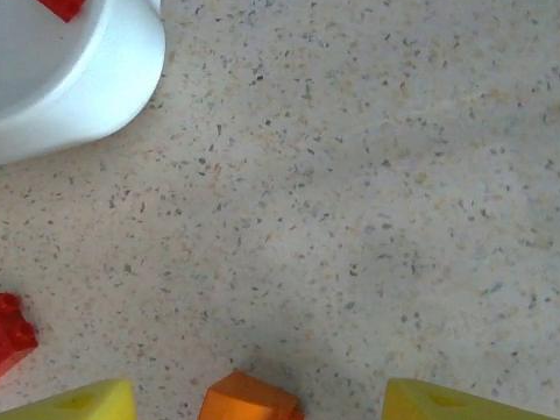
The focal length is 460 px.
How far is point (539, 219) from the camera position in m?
0.169

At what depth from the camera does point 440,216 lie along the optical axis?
176 mm

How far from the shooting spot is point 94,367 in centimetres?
19.9

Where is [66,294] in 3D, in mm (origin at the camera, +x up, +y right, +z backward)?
(-40, -100, -206)

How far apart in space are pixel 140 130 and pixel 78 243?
6.0cm

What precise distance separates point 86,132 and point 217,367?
0.113 metres

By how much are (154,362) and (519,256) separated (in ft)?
0.499

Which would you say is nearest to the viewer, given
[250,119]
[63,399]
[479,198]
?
[63,399]

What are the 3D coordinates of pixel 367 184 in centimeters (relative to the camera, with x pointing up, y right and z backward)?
(1.0, 3.4, -18.4)

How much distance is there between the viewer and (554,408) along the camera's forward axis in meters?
0.161

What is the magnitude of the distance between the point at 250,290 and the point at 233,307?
0.035 feet

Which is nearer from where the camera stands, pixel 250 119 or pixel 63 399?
pixel 63 399

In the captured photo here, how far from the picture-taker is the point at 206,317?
0.191 metres

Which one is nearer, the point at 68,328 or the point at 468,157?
the point at 468,157

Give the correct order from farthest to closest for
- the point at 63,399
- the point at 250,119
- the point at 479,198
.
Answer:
the point at 250,119, the point at 479,198, the point at 63,399

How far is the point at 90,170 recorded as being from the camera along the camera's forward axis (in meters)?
0.212

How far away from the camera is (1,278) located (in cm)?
21.5

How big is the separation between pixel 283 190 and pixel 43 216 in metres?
0.119

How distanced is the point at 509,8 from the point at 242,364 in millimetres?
173

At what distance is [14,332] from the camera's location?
19.8cm

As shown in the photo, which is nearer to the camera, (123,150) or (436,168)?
(436,168)

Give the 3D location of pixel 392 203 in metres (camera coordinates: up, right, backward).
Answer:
(0.003, 0.044, -0.181)

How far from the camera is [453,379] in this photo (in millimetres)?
168
